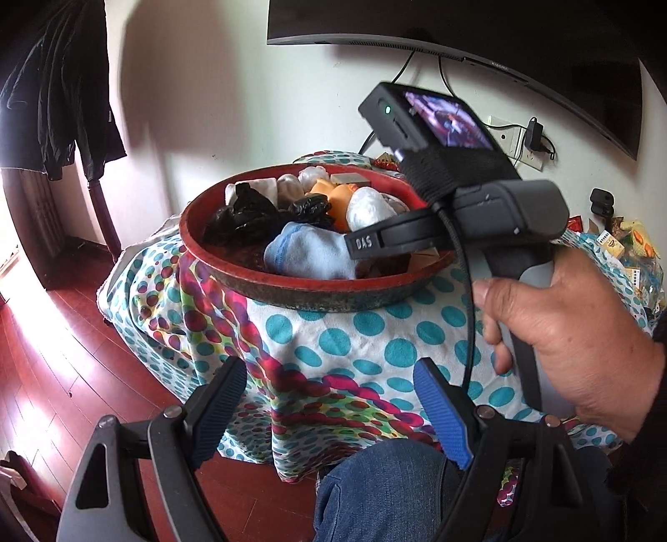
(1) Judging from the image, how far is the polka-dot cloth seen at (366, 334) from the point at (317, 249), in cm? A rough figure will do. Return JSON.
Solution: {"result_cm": 8}
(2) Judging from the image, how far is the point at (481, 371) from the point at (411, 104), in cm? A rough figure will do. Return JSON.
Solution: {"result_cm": 19}
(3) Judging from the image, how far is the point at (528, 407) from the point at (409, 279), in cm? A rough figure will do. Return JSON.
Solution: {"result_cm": 18}
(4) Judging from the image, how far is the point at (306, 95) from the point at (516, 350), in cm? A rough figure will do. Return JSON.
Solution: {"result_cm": 66}
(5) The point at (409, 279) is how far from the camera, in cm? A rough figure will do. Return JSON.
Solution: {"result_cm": 18}
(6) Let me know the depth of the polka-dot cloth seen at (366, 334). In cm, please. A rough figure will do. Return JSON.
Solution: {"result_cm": 19}
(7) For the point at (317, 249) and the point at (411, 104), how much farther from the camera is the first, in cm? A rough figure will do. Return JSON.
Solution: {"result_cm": 10}
